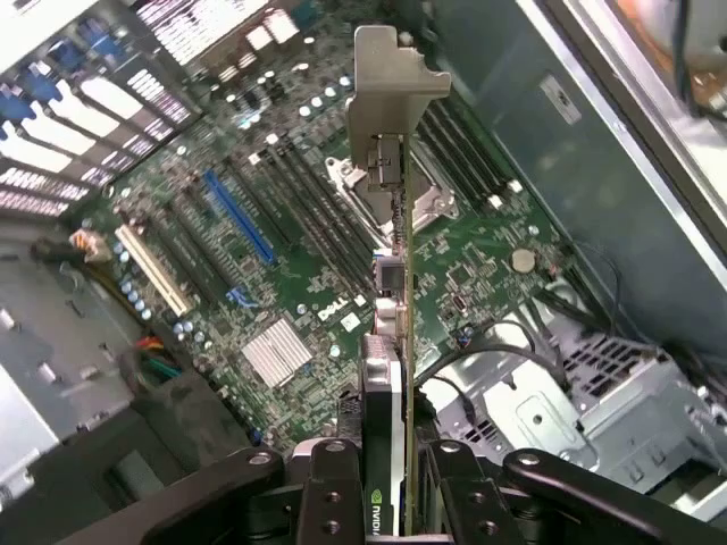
Work out whether the spot at pixel (272, 108) or the spot at pixel (74, 464) is the more distant one.
spot at pixel (272, 108)

